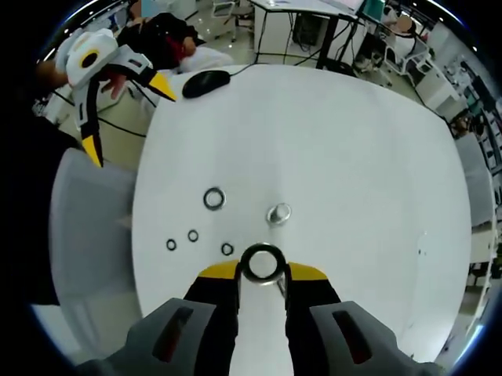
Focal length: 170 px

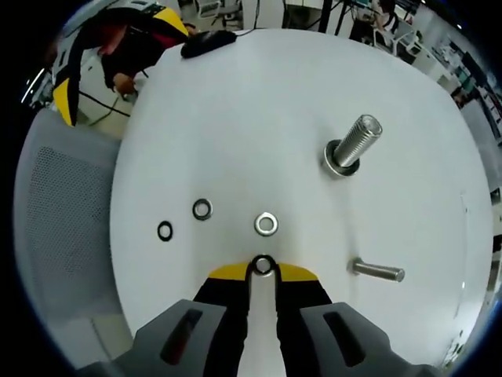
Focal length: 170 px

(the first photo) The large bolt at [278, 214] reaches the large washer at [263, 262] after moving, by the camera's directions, 0.020 metres to the left, 0.071 metres down and 0.004 metres forward.
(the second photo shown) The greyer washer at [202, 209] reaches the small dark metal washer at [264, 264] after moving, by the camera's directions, 0.053 metres to the right, 0.042 metres down and 0.014 metres back.
